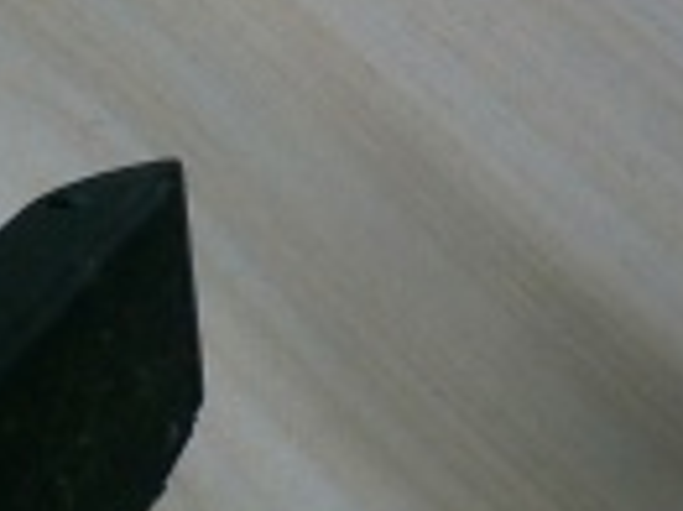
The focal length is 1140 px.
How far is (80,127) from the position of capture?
0.16 m

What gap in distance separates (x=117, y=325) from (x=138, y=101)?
0.08 meters

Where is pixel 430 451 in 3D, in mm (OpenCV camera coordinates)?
(12, 25, 150)

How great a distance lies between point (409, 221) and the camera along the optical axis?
153mm

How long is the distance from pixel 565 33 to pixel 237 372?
0.06 metres

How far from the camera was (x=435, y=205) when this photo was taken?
0.15 metres

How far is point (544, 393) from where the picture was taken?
0.15 metres

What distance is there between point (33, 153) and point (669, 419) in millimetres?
94

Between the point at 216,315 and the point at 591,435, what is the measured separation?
5.2 cm

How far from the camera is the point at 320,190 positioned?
0.16 m

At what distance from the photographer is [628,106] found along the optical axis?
0.15m

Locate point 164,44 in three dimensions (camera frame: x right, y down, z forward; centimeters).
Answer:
(-2.4, -3.0, 16.3)

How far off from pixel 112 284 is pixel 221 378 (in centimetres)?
7.4

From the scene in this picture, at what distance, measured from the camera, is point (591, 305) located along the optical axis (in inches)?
5.77

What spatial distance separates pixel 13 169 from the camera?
6.53 inches

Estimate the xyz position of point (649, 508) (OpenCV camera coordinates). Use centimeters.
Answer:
(3.9, 3.2, 14.3)

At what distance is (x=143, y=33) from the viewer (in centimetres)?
16.4

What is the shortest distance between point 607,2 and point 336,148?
0.138 feet
